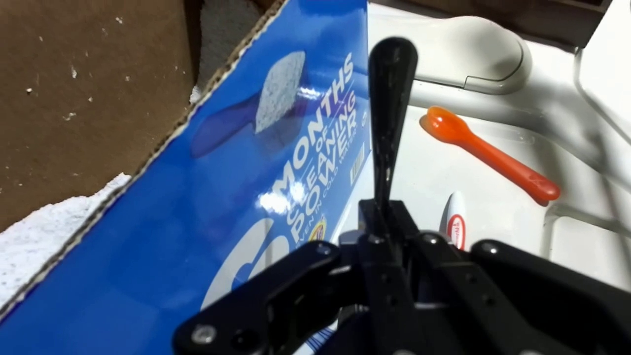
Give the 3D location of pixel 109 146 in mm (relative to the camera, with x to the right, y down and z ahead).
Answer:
(-163, -26, 282)

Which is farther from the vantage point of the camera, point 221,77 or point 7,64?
point 7,64

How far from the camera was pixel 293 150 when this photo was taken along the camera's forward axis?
0.210 m

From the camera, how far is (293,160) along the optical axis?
21.4 centimetres

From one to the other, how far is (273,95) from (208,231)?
7.0 centimetres

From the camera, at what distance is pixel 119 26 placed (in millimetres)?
259

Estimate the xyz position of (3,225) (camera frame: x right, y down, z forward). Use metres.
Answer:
(-0.198, 0.029, 0.228)

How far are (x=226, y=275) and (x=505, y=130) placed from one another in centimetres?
36.2

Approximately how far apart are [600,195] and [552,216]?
3.18 inches

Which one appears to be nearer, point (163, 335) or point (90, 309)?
point (90, 309)

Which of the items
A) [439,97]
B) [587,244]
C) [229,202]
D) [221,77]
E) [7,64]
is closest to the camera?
[221,77]

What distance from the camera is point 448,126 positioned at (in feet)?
1.341

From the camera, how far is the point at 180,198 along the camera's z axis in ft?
0.435

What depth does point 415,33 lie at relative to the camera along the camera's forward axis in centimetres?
50.6

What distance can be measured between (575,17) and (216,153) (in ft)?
1.732

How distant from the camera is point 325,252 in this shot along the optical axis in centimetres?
11.8

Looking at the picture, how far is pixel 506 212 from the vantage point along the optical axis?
1.157 ft

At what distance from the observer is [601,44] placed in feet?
1.603

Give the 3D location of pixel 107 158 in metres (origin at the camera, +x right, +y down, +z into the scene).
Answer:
(-0.165, -0.017, 0.283)

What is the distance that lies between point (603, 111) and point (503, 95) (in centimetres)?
13.2

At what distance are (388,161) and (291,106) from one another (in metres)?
0.065

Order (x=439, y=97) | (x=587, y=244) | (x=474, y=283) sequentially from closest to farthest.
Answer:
1. (x=474, y=283)
2. (x=587, y=244)
3. (x=439, y=97)
